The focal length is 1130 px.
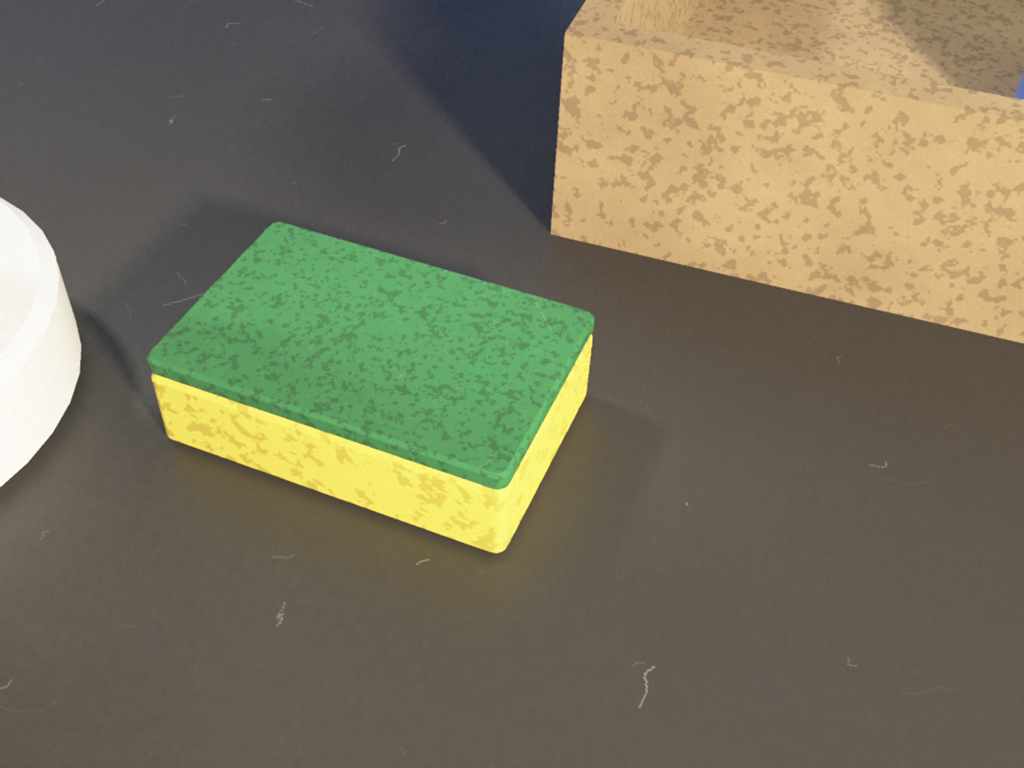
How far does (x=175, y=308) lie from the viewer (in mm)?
357

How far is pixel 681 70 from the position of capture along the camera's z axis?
1.097 ft

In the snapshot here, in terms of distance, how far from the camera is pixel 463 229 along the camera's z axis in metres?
0.391

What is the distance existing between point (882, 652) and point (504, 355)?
4.74 inches

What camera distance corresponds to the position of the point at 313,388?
289 mm

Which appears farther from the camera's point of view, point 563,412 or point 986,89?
point 986,89

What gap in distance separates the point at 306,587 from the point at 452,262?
0.445ft

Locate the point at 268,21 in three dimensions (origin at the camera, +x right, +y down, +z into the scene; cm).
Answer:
(-10.6, -15.8, 49.3)

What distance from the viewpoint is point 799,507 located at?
308mm

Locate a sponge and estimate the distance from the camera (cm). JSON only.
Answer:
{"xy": [377, 381], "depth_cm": 29.1}

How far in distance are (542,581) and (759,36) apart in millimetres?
305

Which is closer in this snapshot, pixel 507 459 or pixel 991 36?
pixel 507 459

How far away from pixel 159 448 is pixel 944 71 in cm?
35.6

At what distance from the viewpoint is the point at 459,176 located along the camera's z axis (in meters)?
0.414

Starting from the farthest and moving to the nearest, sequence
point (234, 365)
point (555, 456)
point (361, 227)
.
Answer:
point (361, 227) > point (555, 456) > point (234, 365)

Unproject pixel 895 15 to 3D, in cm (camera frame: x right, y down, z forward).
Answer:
(17.4, -16.7, 51.1)

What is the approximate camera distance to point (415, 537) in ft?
0.971

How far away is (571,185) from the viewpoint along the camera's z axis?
375mm
